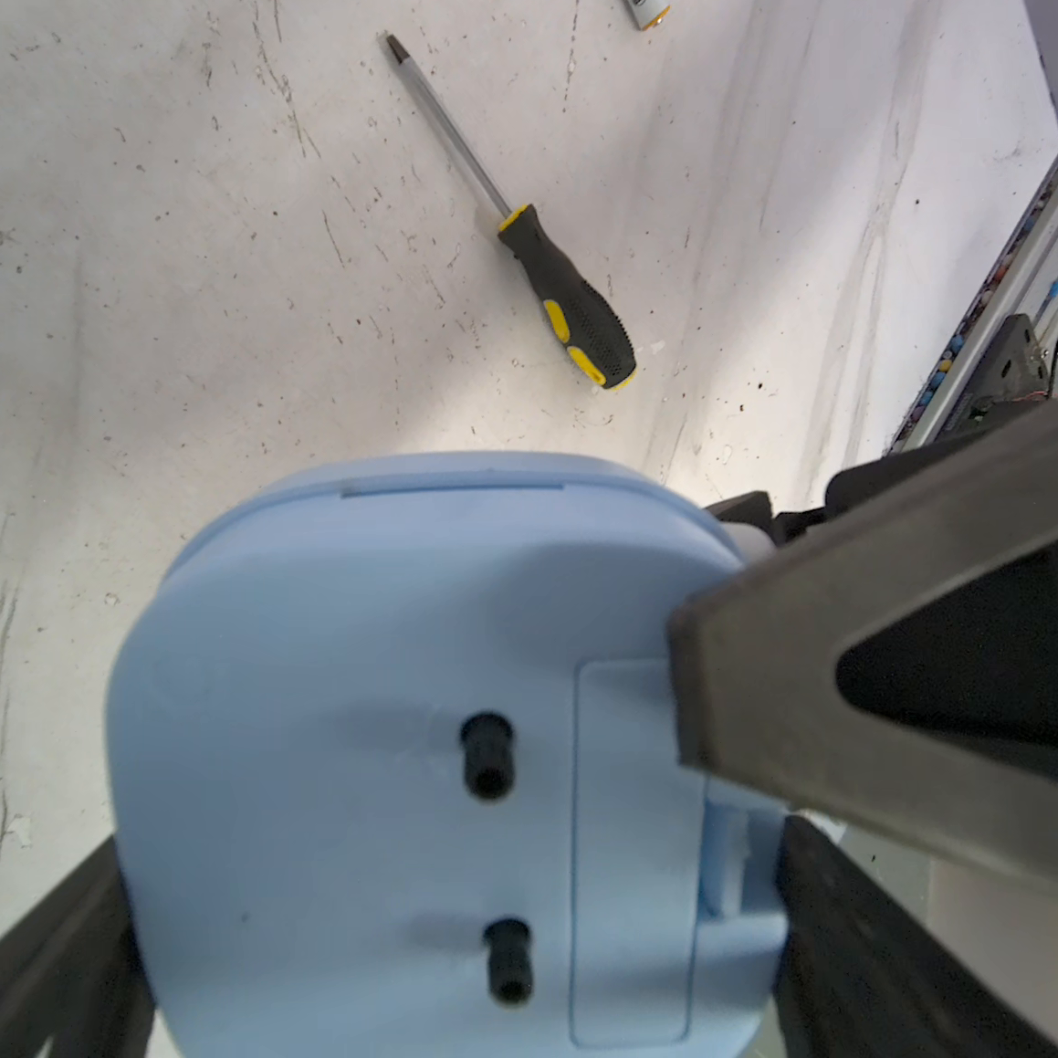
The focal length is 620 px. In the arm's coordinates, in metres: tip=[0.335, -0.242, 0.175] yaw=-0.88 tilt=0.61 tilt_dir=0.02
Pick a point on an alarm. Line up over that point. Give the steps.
Alarm: pixel (336, 683)
Going straight down, the gripper lands at: (479, 851)
Error right in the picture ≈ -0.026 m
Error up in the picture ≈ 0.032 m
Picture right, in the arm's axes = (cos(yaw), sin(yaw)) = (cos(-0.88), sin(-0.88)) = (0.637, -0.771)
Picture up, in the arm's axes = (-sin(yaw), cos(yaw)) = (0.771, 0.637)
Move = error right × picture right + error up × picture up = -0.026 × (0.637, -0.771) + 0.032 × (0.771, 0.637) = (0.008, 0.040) m
New position = tip + move = (0.335, -0.242) + (0.008, 0.040) = (0.343, -0.202) m
Length of the move = √(0.008² + 0.040²) = 0.041 m
Lined up before moving (within 0.02 m)? 0.041 ≥ 0.02, so no
